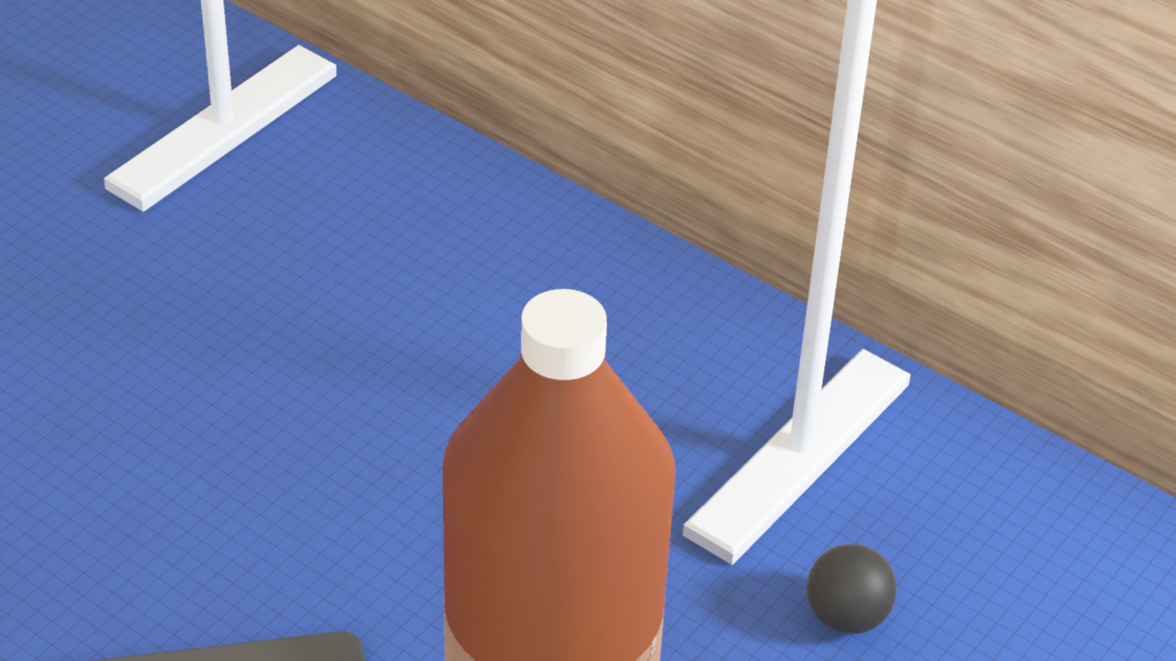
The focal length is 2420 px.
Input: Please determine how far apart the ball near <851, 588> and the bottle near <557, 505> are.
Output: Roughly 29.1 cm.
Input: how far apart the point at <356, 148> and the point at <989, 248>
Output: Roughly 36.7 cm.
Input: Let me know the depth of the ball near <851, 588>.
Output: Roughly 112.9 cm.
